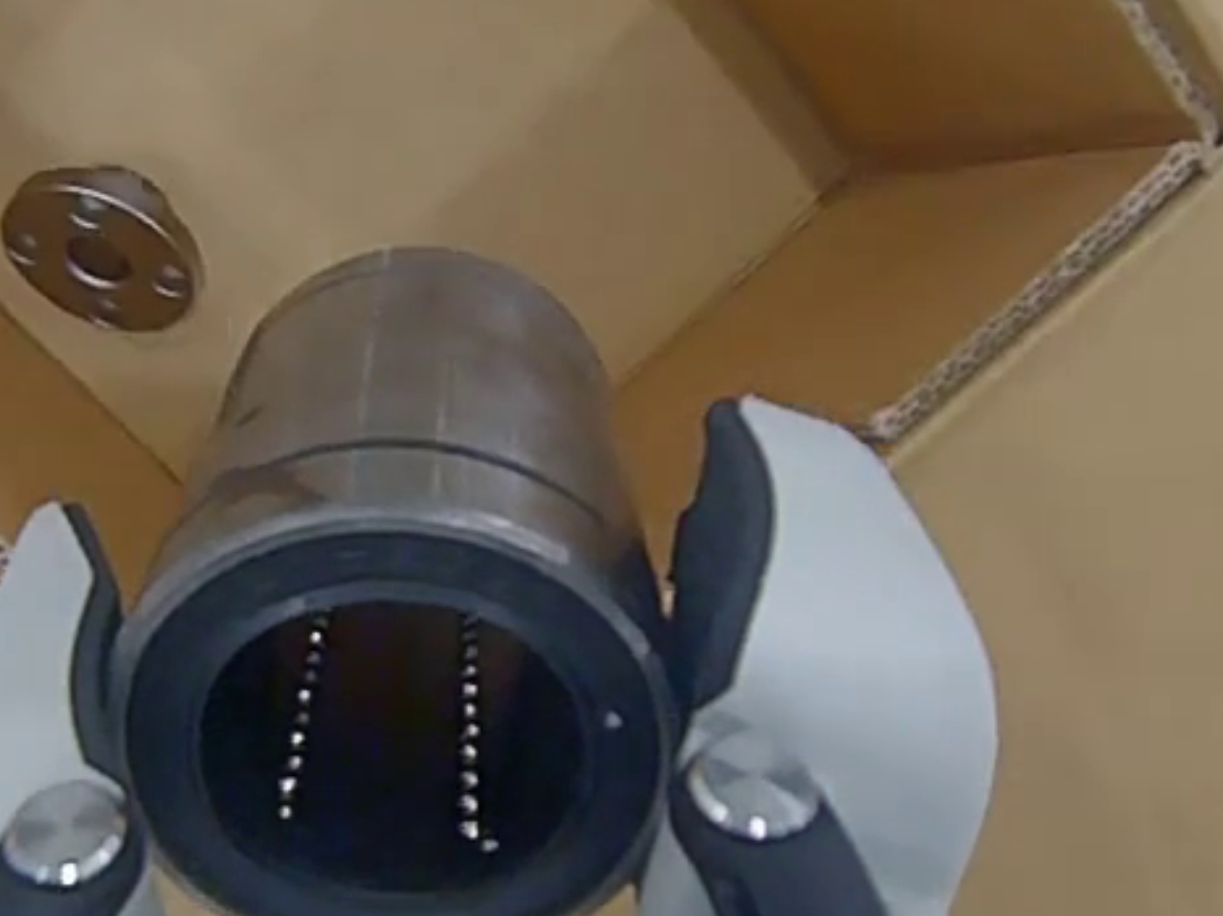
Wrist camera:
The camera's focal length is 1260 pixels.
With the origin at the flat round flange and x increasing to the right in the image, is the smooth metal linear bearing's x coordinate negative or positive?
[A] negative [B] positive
B
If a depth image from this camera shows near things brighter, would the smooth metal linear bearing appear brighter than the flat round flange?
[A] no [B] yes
B
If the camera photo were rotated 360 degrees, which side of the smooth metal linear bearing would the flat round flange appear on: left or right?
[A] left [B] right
A
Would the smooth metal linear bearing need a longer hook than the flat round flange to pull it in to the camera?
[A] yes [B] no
B
